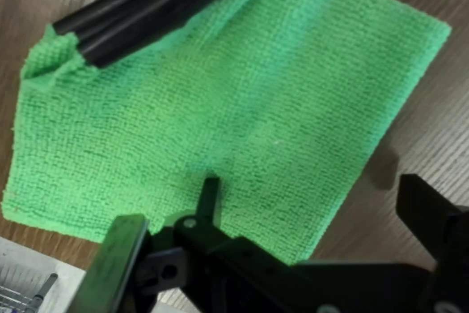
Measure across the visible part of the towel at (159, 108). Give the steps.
Actual span ≈ 16.0 cm
Opposite edges: (19, 94), (385, 132)
Span in the image = √((385 − 19)² + (132 − 94)²) = 368 px
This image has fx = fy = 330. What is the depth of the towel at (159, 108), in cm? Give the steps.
Depth = focal length × actual span / span in the image = 330 × 16.0 / 368 = 14.3 cm
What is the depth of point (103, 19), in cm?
12.6
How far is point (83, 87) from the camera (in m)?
0.142
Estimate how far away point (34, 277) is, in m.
1.102
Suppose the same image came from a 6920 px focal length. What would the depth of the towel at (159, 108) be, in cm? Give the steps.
Depth = focal length × actual span / span in the image = 6920 × 16.0 / 368 = 300.9 cm
